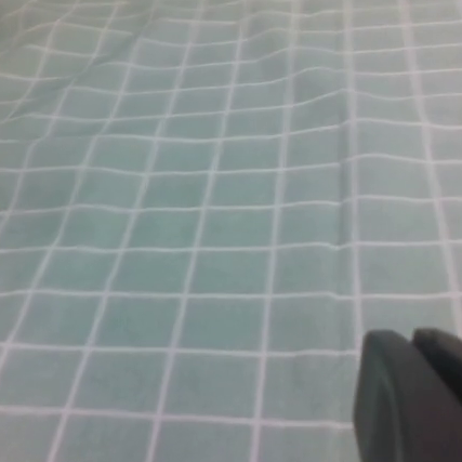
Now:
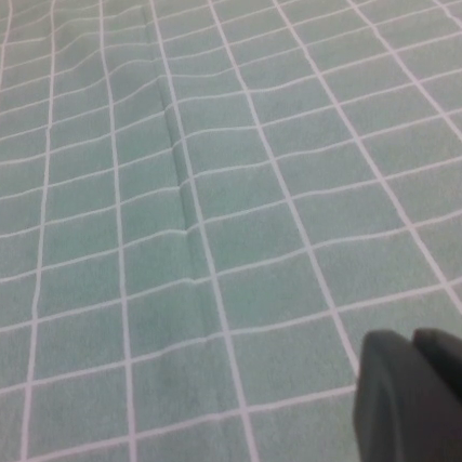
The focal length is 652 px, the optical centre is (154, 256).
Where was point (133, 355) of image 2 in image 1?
[269, 349]
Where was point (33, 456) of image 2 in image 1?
[167, 413]
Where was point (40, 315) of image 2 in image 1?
[190, 291]
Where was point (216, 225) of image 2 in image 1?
[369, 249]
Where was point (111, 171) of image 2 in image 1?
[277, 172]
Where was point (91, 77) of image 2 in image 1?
[273, 73]
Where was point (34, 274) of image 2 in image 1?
[190, 251]
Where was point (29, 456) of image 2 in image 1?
[164, 412]
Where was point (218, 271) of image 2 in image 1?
[362, 293]
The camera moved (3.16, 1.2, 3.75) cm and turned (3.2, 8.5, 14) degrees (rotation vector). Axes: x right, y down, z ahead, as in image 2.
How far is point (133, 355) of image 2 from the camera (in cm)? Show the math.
Same point in image 1: (269, 349)
Lens distortion: small
Without the rotation = (269, 349) rotated by (-3.2, -8.5, -14) degrees = (196, 365)
Parallax in x = 196 - 133 = 63 px
Pixels from centre = 196 - 154 = 42 px
Depth = (focal length * move right - pixels from centre * move ahead) / parallax = (652 * 3.16 - 42 * 3.75) / 63 = (2060.32 - 157.5) / 63 = 1902.82 / 63 = 30.2 cm
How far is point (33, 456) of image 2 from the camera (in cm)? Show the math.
Same point in image 1: (167, 413)
Lens distortion: small
Without the rotation = (167, 413) rotated by (-3.2, -8.5, -14) degrees = (113, 456)
Parallax in x = 113 - 33 = 80 px
Pixels from centre = 113 - 154 = -41 px
Depth = (focal length * move right - pixels from centre * move ahead) / parallax = (652 * 3.16 - (-41) * 3.75) / 80 = (2060.32 - (-153.75)) / 80 = 2214.07 / 80 = 27.7 cm
